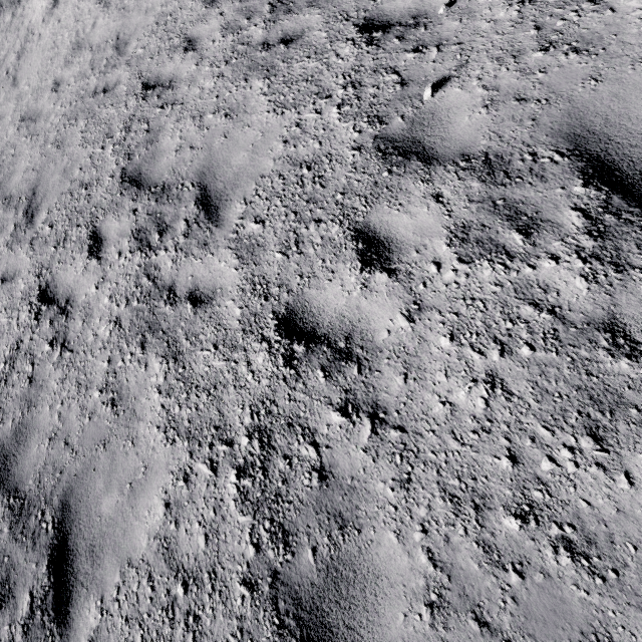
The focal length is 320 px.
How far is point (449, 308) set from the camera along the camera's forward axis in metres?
2.60

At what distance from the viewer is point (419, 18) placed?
390 cm

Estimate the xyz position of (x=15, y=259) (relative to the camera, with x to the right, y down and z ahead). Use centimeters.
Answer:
(-508, -103, 534)

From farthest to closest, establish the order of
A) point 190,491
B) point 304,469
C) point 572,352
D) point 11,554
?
point 11,554 > point 190,491 > point 304,469 > point 572,352

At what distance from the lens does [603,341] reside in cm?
217

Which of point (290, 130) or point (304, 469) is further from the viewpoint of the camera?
point (290, 130)

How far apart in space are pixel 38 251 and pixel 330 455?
5755mm

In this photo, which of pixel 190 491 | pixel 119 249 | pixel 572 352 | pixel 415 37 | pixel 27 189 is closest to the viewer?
pixel 572 352

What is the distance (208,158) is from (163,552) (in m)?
4.53

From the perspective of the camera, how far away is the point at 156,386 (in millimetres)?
3396

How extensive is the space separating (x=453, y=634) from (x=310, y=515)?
3.58ft

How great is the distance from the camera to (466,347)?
246 cm

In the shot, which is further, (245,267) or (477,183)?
(245,267)

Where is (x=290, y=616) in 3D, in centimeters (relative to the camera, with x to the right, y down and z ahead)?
(-21, 205, 223)

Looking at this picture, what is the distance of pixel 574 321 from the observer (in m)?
2.26

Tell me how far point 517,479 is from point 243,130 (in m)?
4.87

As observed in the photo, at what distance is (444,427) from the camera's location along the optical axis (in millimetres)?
2324

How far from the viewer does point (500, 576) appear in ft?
6.39

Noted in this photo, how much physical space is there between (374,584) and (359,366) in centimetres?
148

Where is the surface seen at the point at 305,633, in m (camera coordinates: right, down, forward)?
(-0.10, 2.10, 2.16)

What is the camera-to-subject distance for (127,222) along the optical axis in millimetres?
4590

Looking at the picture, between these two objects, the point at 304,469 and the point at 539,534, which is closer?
the point at 539,534

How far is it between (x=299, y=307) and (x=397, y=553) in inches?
81.5
